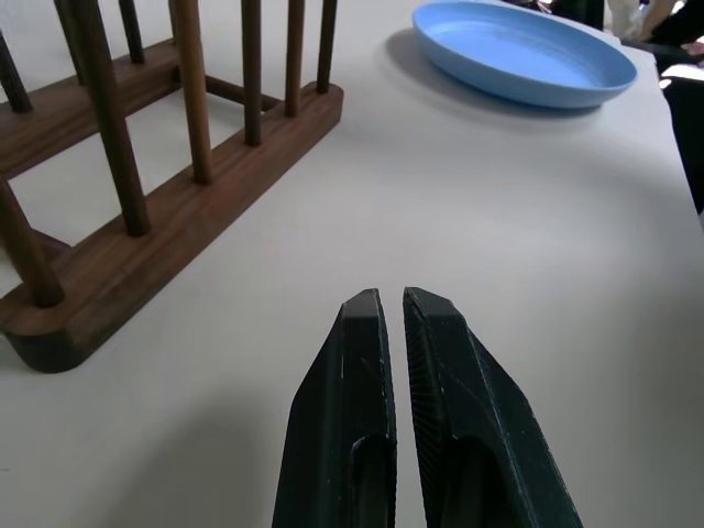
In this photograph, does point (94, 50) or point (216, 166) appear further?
point (216, 166)

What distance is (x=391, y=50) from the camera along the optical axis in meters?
0.37

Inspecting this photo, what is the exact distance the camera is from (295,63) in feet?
0.68

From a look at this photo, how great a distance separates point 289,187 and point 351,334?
0.16m

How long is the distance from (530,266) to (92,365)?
0.606 feet

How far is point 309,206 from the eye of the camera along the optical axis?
216 millimetres

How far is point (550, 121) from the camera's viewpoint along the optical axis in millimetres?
323

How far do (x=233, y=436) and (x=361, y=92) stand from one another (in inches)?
9.97

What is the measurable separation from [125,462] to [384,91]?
0.919ft

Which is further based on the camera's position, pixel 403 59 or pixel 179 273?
pixel 403 59

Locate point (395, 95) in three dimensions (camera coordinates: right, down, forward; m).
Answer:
(0.031, -0.125, 0.315)

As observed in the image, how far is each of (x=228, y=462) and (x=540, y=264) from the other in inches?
6.38

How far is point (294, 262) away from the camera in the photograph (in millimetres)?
188

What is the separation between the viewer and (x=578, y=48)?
41.2cm

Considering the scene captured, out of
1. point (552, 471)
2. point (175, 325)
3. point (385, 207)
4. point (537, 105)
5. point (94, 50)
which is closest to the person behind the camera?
point (552, 471)

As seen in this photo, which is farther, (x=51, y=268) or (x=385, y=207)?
(x=385, y=207)

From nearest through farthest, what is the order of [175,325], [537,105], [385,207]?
[175,325] → [385,207] → [537,105]

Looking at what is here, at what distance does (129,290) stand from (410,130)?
202 mm

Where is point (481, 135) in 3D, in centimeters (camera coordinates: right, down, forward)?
(8.6, -8.8, 29.0)

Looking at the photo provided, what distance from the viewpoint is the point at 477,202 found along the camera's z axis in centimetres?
23.6

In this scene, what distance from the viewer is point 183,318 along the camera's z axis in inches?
6.26

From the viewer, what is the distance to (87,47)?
110 millimetres

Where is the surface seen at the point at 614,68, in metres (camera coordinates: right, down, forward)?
(0.232, -0.176, 0.380)
